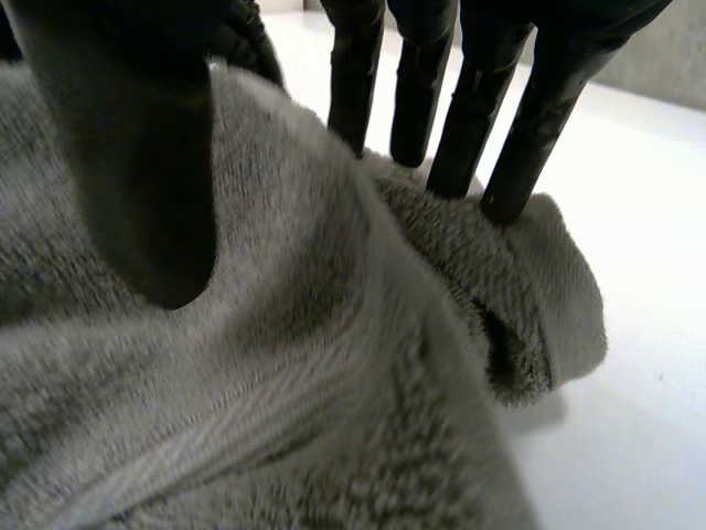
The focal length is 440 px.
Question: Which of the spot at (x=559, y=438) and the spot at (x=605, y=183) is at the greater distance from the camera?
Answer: The spot at (x=605, y=183), I'd say.

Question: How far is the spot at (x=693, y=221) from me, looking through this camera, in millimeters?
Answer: Around 310 mm.

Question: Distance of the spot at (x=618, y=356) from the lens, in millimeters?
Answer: Close to 197 mm.

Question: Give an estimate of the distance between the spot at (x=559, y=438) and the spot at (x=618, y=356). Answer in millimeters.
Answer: About 61 mm.

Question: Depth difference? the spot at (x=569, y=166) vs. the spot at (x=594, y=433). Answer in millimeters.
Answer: About 217 mm.

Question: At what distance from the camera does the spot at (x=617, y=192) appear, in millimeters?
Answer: I'd estimate 342 mm.

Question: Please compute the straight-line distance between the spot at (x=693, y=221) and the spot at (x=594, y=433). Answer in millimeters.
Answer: Best guess: 232 mm.

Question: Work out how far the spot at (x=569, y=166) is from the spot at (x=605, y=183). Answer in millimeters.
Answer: Looks like 37 mm.

